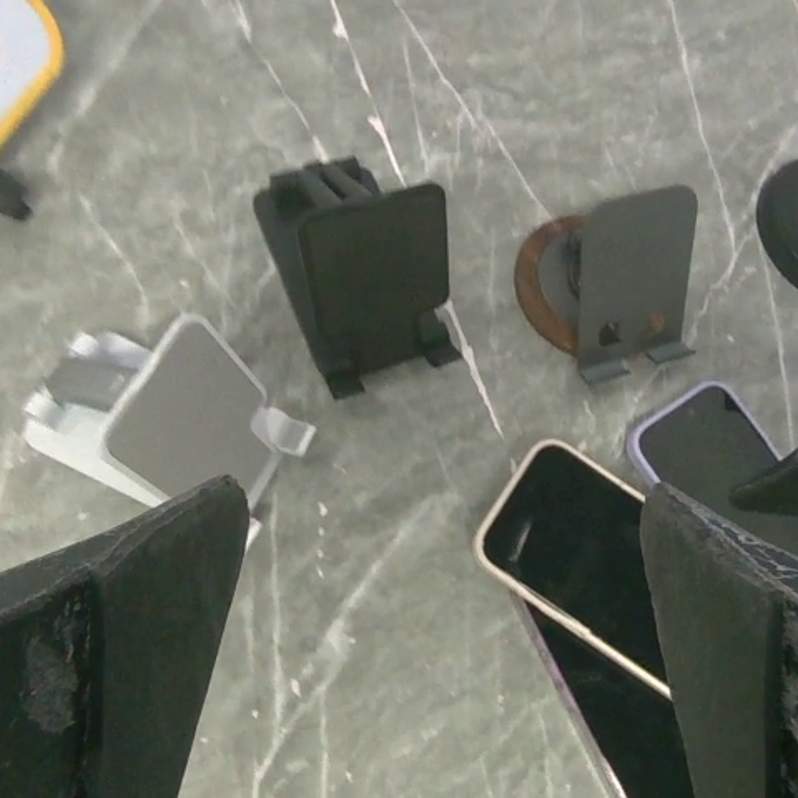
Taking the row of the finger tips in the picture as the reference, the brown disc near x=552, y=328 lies above it.
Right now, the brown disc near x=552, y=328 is 26.9 cm from the gripper tips.
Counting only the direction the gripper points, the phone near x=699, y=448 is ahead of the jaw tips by 15.2 cm.
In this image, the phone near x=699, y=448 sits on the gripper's right.
